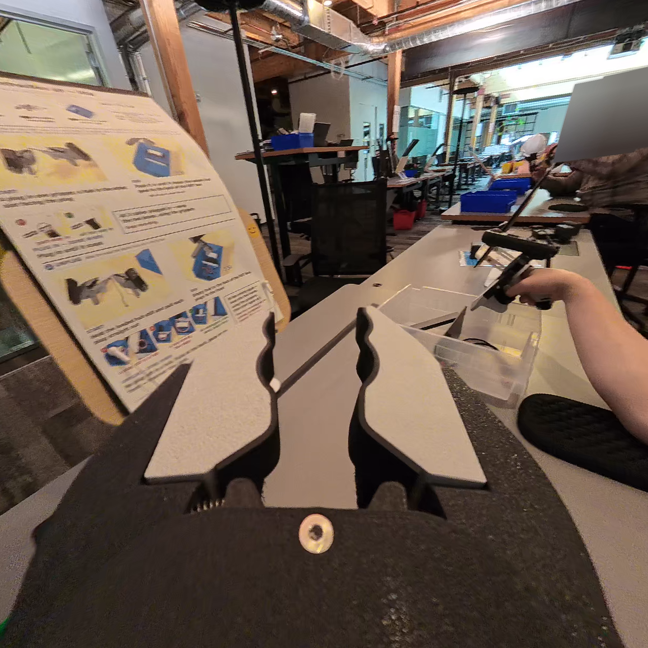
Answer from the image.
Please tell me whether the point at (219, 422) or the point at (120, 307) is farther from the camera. the point at (120, 307)
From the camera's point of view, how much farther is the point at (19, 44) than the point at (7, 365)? 102.0 cm
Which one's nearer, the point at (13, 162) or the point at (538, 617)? the point at (538, 617)
